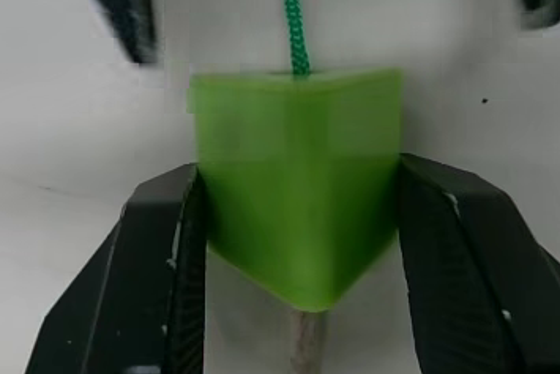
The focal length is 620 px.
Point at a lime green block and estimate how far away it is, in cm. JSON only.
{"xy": [295, 182], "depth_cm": 8.1}
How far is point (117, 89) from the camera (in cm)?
10.1
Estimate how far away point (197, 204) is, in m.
0.086
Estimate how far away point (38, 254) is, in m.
0.100
